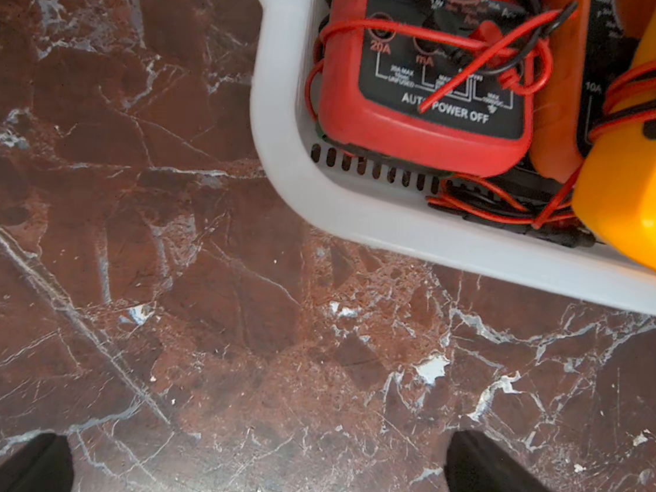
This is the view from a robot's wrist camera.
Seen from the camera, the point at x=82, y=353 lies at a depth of 183 mm.
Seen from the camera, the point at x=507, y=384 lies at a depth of 271 mm.
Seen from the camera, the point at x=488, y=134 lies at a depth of 163 mm.
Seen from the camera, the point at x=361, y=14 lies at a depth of 152 mm.
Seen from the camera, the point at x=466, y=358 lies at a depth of 261 mm.
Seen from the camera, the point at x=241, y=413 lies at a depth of 212 mm.
